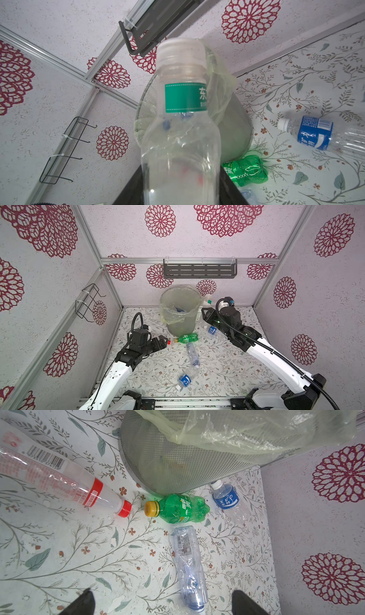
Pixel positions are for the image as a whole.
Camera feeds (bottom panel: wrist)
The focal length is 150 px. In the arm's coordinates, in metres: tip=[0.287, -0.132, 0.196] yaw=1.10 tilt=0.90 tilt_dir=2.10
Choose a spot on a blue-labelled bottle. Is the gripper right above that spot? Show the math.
Blue-labelled bottle: at (228, 500)
Where the gripper would land: (103, 572)
Offset right in the picture ≈ 0.323 m
Offset up in the picture ≈ 0.175 m
Picture right, in the arm's axes = (cos(yaw), sin(yaw)) = (cos(1.10), sin(1.10)) = (0.454, 0.891)
Picture up, in the arm's axes = (-sin(yaw), cos(yaw)) = (-0.891, 0.454)
Move = offset right × picture right + offset up × picture up = 0.323 × (0.454, 0.891) + 0.175 × (-0.891, 0.454) = (-0.009, 0.367) m
Goal = tip + move = (0.287, -0.132) + (-0.009, 0.367) = (0.278, 0.235) m
Length of the move = √((-0.009)² + 0.367²) = 0.367 m
Lined up (within 0.02 m)? 0.367 ≥ 0.02, so no
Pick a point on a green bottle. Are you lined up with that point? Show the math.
Green bottle: at (181, 509)
Where the gripper would land: (103, 572)
Offset right in the picture ≈ 0.129 m
Offset up in the picture ≈ 0.113 m
Picture right, in the arm's axes = (cos(yaw), sin(yaw)) = (cos(1.10), sin(1.10)) = (0.454, 0.891)
Picture up, in the arm's axes = (-sin(yaw), cos(yaw)) = (-0.891, 0.454)
Move = offset right × picture right + offset up × picture up = 0.129 × (0.454, 0.891) + 0.113 × (-0.891, 0.454) = (-0.042, 0.166) m
Goal = tip + move = (0.287, -0.132) + (-0.042, 0.166) = (0.245, 0.034) m
Length of the move = √((-0.042)² + 0.166²) = 0.171 m
Lined up (within 0.02 m)? 0.171 ≥ 0.02, so no
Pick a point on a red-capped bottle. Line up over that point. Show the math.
Red-capped bottle: at (43, 474)
Where the gripper would land: (103, 572)
Offset right in the picture ≈ -0.093 m
Offset up in the picture ≈ 0.116 m
Picture right, in the arm's axes = (cos(yaw), sin(yaw)) = (cos(1.10), sin(1.10)) = (0.454, 0.891)
Picture up, in the arm's axes = (-sin(yaw), cos(yaw)) = (-0.891, 0.454)
Move = offset right × picture right + offset up × picture up = -0.093 × (0.454, 0.891) + 0.116 × (-0.891, 0.454) = (-0.146, -0.030) m
Goal = tip + move = (0.287, -0.132) + (-0.146, -0.030) = (0.141, -0.162) m
Length of the move = √((-0.146)² + (-0.030)²) = 0.149 m
Lined up already (within 0.02 m)? 0.149 ≥ 0.02, so no
